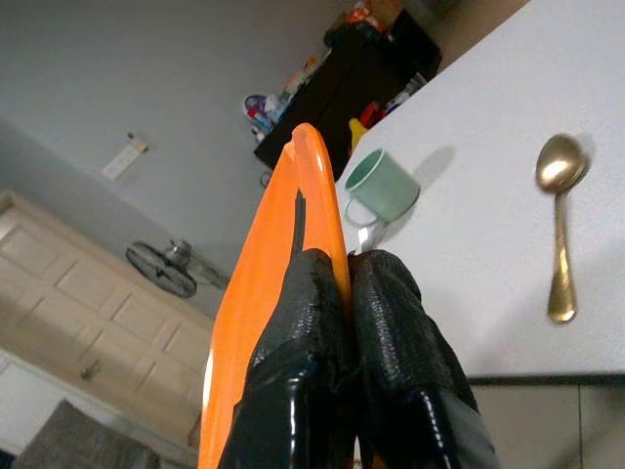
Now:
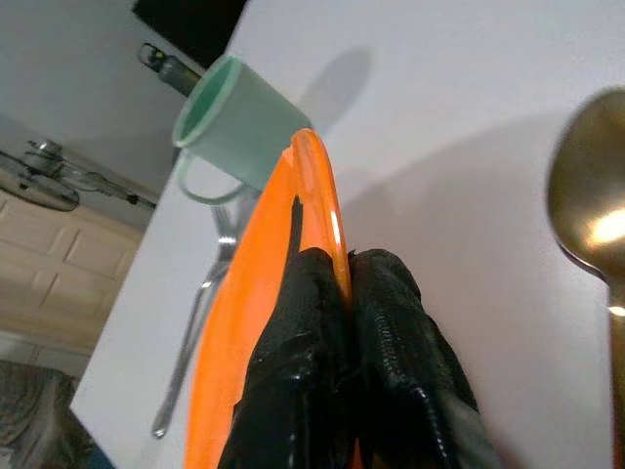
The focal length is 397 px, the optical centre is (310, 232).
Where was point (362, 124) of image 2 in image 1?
[446, 184]
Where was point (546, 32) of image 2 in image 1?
[534, 131]
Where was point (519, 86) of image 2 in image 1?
[522, 152]
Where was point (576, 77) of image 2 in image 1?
[544, 144]
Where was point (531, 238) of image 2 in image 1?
[526, 200]
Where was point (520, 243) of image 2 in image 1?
[522, 203]
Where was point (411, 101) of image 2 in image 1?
[473, 168]
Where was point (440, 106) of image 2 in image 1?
[488, 167]
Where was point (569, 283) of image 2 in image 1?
[539, 209]
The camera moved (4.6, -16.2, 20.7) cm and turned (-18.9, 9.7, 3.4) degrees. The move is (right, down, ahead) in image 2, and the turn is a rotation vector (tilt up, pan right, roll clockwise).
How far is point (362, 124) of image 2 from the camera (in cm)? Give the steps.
In image 1: (446, 184)
Lens distortion: small
Without the rotation = (446, 184) rotated by (18.9, -9.7, -3.4) degrees = (376, 39)
Parallax in y = 39 - 124 = -85 px
Pixels from centre = 39 - 232 = -193 px
Depth = (focal length × move down - pixels from centre × move ahead) / parallax = (397 × (-16.2) - (-193) × 20.7) / (-85) = (-6431.4 - (-3995.1)) / (-85) = -2436.3 / (-85) = 28.7 cm
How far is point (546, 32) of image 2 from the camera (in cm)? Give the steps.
In image 1: (534, 131)
Lens distortion: small
Without the rotation = (534, 131) rotated by (18.9, -9.7, -3.4) degrees = (468, -25)
Parallax in x = 468 - 546 = -78 px
Pixels from centre = 468 - 310 = 158 px
Depth = (focal length × move right - pixels from centre × move ahead) / parallax = (397 × 4.6 - 158 × 20.7) / (-78) = (1826.2 - 3270.6) / (-78) = -1444.4 / (-78) = 18.5 cm
